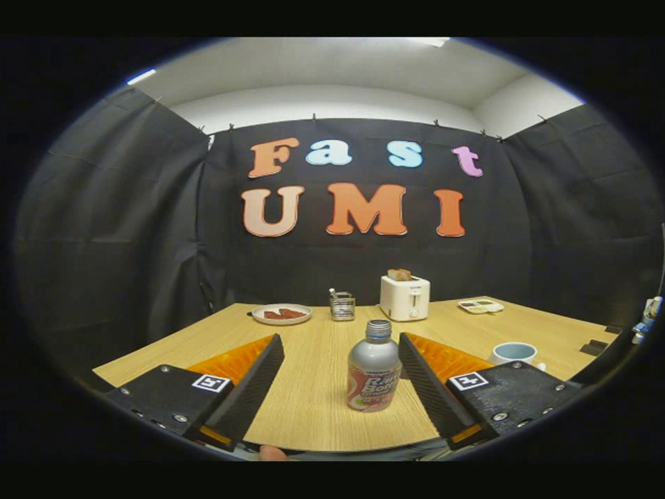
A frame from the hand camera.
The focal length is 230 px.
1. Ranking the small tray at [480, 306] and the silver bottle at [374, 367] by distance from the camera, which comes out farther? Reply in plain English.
Of the small tray at [480, 306] and the silver bottle at [374, 367], the more distant from the viewpoint is the small tray.
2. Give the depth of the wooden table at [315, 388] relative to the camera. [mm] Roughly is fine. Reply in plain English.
In this image, the depth of the wooden table at [315, 388] is roughly 293 millimetres.
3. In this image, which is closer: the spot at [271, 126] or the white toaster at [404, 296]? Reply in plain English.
Of the spot at [271, 126] and the white toaster at [404, 296], nearest the camera position is the white toaster at [404, 296].
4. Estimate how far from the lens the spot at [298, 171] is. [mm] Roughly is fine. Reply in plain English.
From the viewpoint of this photo, the spot at [298, 171] is 918 millimetres away.
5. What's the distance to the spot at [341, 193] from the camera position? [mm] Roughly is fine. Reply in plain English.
The z-distance from the camera to the spot at [341, 193] is 899 millimetres.
